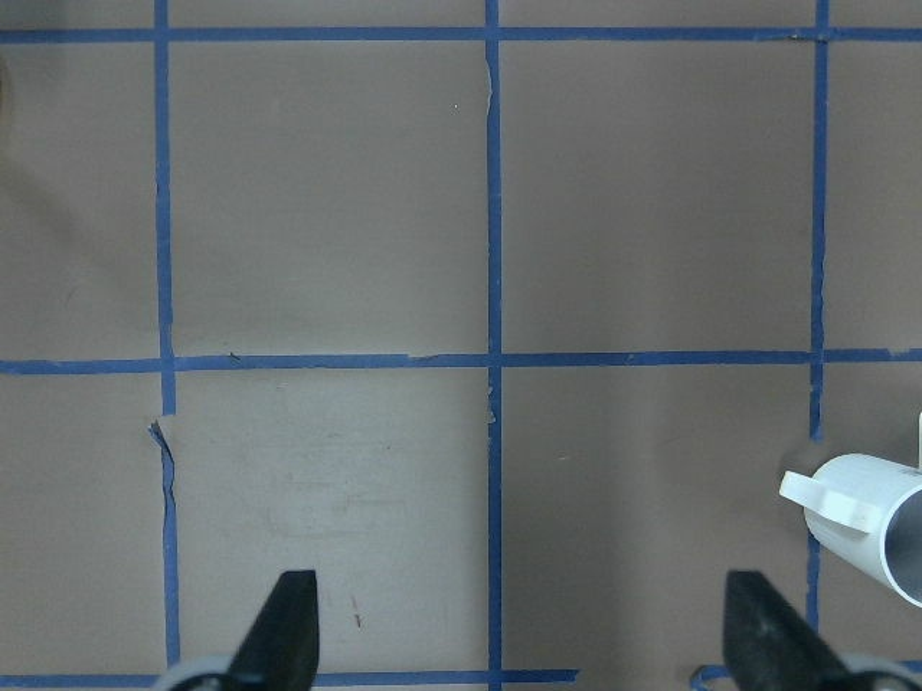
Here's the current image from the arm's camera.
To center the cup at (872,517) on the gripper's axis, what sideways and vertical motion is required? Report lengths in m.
It's 0.238 metres to the right and 0.073 metres down in the gripper's frame.
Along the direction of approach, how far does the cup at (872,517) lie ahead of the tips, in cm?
That'd be 24.1 centimetres.
